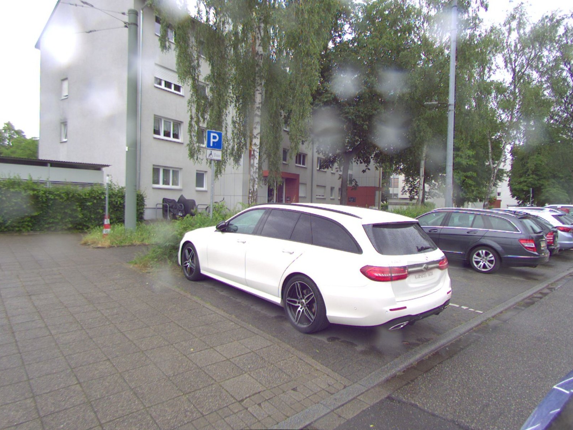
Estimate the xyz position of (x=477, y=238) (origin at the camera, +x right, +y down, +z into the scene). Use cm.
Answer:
(452, 54, 853)

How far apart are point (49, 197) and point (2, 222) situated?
1.44 meters

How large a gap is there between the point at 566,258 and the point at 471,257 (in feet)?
16.9

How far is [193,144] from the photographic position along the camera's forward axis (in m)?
12.1

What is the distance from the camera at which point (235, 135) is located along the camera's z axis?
13988 mm

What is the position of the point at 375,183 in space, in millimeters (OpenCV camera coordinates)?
(10202, -3526, 41083)

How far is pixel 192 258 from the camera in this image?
21.2ft

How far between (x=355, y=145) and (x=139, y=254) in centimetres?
1898

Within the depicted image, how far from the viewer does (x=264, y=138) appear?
1266 cm

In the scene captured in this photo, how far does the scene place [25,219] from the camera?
1122 centimetres

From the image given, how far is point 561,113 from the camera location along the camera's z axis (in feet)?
96.0

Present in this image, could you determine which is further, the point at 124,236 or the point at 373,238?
the point at 124,236

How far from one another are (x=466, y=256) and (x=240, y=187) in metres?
15.1

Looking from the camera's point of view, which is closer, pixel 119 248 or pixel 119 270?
pixel 119 270

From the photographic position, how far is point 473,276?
7.88 m

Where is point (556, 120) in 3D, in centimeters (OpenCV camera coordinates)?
(2416, -810, 3225)

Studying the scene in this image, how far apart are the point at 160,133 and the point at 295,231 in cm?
1724

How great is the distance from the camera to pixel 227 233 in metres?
5.61

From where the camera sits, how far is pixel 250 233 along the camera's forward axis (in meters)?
5.33

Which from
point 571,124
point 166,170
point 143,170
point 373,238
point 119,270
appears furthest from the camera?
point 571,124

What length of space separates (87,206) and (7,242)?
3140 mm

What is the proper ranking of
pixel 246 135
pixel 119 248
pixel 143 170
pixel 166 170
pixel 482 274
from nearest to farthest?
pixel 482 274 → pixel 119 248 → pixel 246 135 → pixel 143 170 → pixel 166 170

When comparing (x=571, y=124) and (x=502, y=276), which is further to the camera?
(x=571, y=124)
